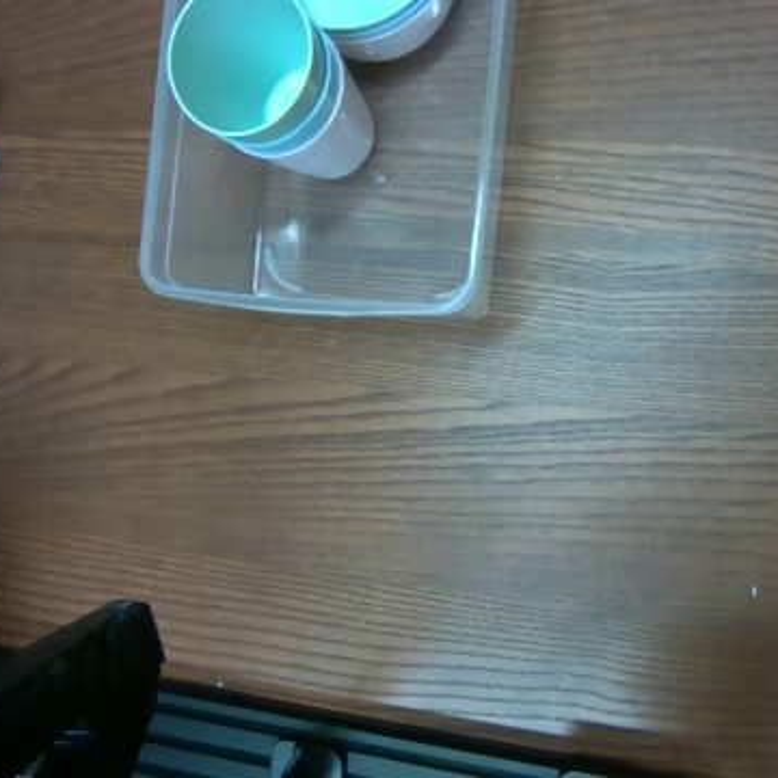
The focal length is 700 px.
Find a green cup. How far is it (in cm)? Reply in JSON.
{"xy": [243, 57], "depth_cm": 36.9}
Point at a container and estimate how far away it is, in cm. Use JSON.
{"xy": [277, 240], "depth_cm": 46.3}
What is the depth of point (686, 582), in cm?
40.5
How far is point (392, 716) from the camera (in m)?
0.43
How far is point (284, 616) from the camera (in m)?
0.45
